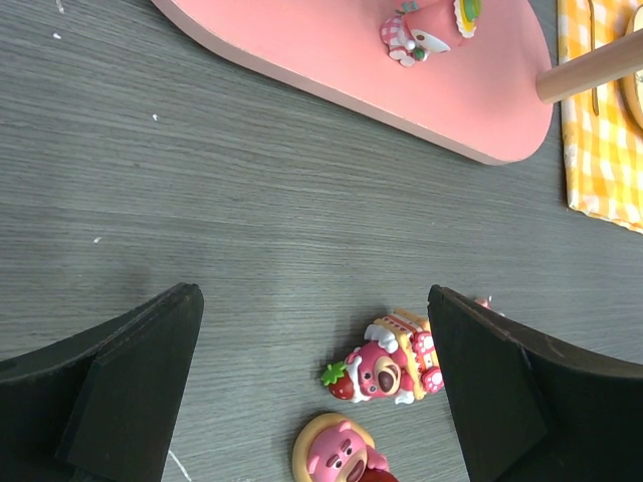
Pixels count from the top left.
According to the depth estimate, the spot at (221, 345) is 8.8 inches from the camera.
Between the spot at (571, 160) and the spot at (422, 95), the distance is 9.9 inches.
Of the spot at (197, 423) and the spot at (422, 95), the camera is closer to the spot at (197, 423).
